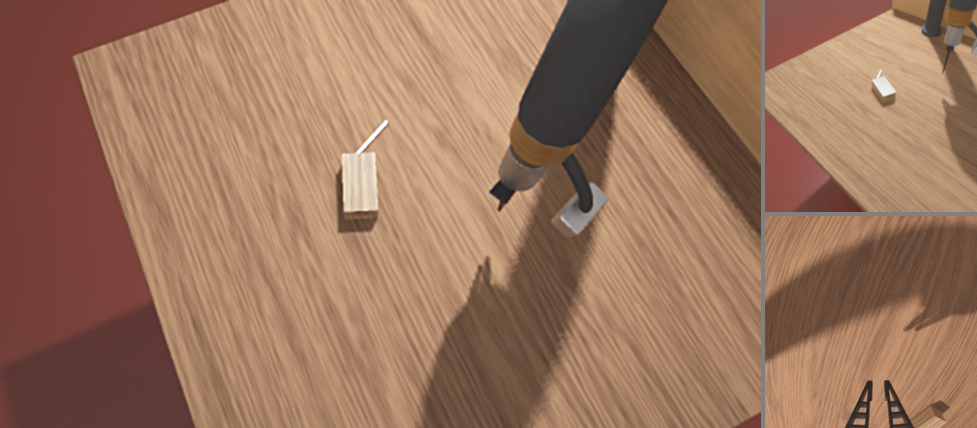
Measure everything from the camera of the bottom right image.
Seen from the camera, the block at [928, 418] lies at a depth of 6.8 inches.
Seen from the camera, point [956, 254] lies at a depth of 5.8 inches.
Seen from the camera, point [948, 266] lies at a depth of 5.9 inches.
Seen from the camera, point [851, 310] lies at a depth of 6.5 inches.
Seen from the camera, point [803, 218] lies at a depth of 5.4 inches.
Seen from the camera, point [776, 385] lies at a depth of 7.6 inches.
